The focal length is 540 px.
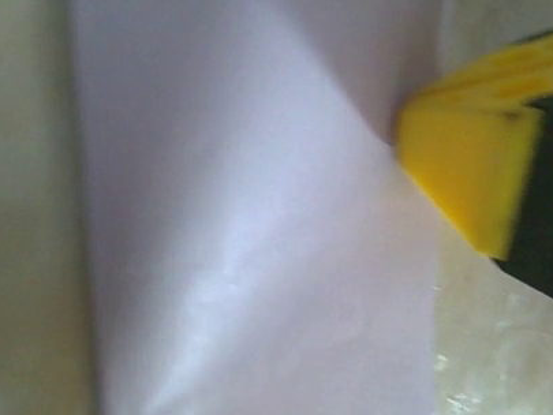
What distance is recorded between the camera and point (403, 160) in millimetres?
130

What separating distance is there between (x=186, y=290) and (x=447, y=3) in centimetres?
10.1

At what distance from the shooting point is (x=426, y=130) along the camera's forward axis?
0.392 feet

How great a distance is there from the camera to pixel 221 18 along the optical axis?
9.8 cm

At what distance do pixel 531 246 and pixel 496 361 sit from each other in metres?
0.101

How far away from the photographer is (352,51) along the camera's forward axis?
0.395 feet

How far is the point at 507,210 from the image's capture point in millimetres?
104

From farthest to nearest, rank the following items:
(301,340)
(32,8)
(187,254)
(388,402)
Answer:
1. (388,402)
2. (301,340)
3. (187,254)
4. (32,8)

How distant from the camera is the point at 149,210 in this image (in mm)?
93

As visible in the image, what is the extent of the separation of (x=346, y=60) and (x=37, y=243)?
0.240 feet

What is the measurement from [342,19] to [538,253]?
6.4cm

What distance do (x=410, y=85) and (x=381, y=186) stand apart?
0.026 m

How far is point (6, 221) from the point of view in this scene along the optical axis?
0.079 metres

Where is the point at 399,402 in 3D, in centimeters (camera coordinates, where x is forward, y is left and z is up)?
(15.0, -3.6, -5.7)

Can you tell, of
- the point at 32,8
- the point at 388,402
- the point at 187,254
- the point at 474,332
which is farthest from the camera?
the point at 474,332

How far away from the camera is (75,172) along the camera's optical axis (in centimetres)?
8.5

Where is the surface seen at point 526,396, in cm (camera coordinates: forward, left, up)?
(21.2, -10.5, -7.9)

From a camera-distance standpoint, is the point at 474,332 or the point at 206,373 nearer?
the point at 206,373

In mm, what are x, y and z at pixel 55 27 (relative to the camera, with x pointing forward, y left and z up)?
(81, 31, 25)

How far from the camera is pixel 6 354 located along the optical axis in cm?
8.0

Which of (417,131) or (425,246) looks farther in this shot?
(425,246)

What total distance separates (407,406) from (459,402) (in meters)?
0.033

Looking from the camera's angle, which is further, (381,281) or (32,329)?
(381,281)
